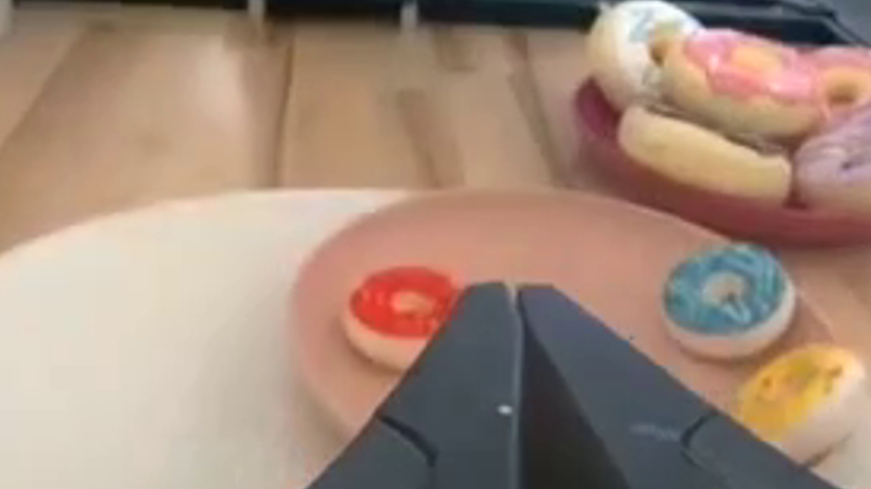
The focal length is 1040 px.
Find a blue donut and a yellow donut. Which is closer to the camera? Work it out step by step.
Blue donut: pixel (726, 287), depth: about 38.5 cm
Yellow donut: pixel (691, 154), depth: about 47.1 cm
Comparison: 38.5 < 47.1
Answer: blue donut
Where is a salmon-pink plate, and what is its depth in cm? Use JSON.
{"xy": [576, 242], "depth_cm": 43.5}
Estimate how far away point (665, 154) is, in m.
0.47
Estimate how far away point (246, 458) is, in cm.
32.2
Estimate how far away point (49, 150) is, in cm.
50.3
